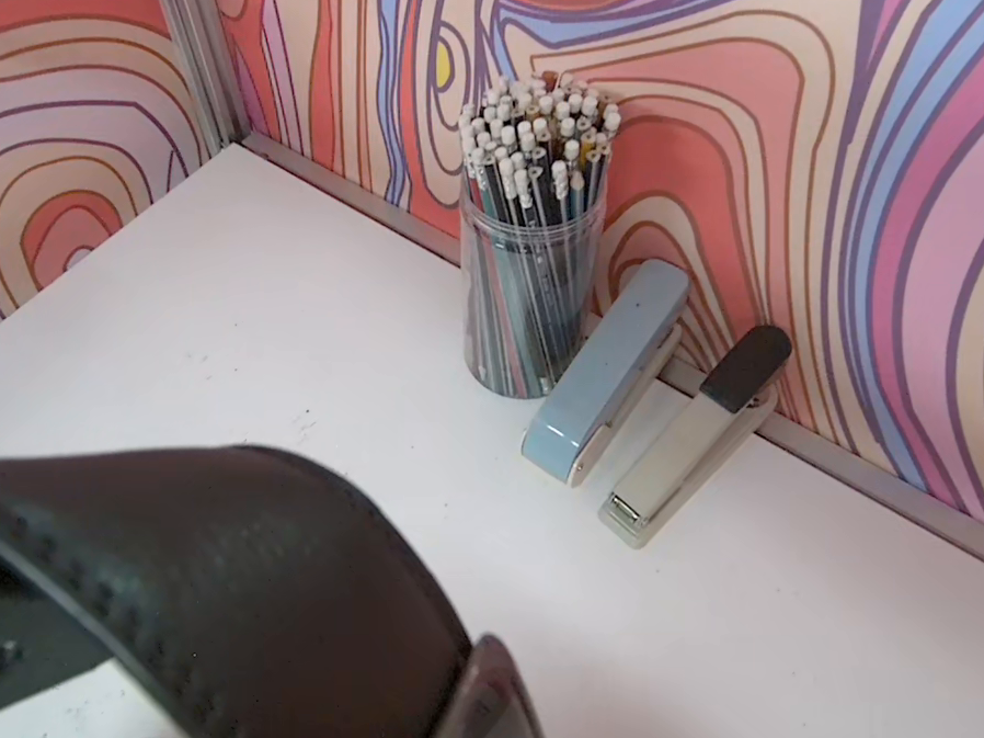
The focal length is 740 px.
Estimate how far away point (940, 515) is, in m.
0.459
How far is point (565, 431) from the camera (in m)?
0.455
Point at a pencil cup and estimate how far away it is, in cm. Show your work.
Position in the image: (523, 263)
Edges: (467, 300), (589, 295)
Size in the image = sqrt((589 - 467)^2 + (300 - 295)^2) = 122 px
True size: about 7.8 cm
Depth = focal length * true size / size in the image = 740 * 7.8 / 122 = 47.3 cm
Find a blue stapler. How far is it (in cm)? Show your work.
Position in the image: (626, 350)
Edges: (544, 469), (681, 271)
Size in the image = sqrt((681 - 544)^2 + (469 - 271)^2) = 241 px
True size: about 15.5 cm
Depth = focal length * true size / size in the image = 740 * 15.5 / 241 = 47.6 cm
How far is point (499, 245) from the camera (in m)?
0.429
